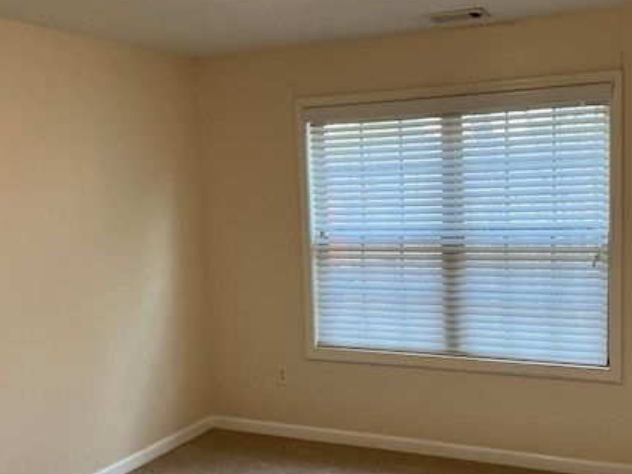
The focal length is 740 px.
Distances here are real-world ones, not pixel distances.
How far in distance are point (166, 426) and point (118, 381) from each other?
502 millimetres

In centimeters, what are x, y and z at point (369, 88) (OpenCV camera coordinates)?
(30, -82, 408)

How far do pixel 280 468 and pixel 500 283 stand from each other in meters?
1.56

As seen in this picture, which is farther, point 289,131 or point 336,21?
point 289,131

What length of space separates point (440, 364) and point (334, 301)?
74 centimetres

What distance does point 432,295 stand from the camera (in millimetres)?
4038

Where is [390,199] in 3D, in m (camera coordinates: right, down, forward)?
(0.42, -0.21, 4.10)

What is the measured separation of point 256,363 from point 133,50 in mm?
1954

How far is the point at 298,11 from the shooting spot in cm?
344

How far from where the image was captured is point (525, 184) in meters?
3.71

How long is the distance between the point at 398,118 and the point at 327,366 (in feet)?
4.93

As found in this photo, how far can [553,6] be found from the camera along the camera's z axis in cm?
337

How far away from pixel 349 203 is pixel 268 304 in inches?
32.3

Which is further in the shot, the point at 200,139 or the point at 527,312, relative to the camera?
the point at 200,139

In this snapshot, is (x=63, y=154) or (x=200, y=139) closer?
(x=63, y=154)

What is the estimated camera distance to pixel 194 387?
15.3ft

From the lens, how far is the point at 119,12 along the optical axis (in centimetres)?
342

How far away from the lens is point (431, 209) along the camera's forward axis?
13.1ft

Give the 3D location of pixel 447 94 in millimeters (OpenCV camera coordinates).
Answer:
(692, -749, 3853)

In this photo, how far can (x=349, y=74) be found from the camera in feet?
13.6

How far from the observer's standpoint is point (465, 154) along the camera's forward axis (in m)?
3.86
